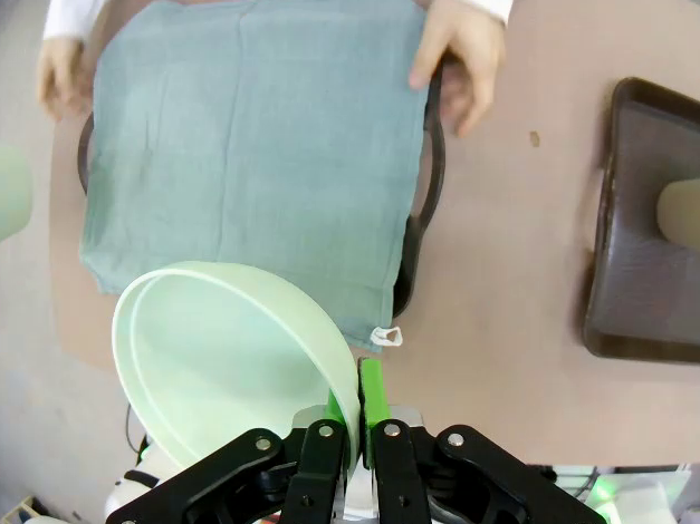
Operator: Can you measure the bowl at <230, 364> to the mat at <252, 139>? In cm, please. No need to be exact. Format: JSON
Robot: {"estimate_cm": 29}
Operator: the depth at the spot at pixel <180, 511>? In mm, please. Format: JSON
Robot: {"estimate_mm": 75}
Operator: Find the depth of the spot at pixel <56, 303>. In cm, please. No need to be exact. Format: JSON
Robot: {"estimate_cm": 49}
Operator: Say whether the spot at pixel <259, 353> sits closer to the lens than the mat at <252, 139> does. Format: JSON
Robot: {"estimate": true}
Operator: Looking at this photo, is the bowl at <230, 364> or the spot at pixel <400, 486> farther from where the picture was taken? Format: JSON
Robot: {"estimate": "bowl at <230, 364>"}
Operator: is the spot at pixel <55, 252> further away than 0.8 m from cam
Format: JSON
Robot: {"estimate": false}
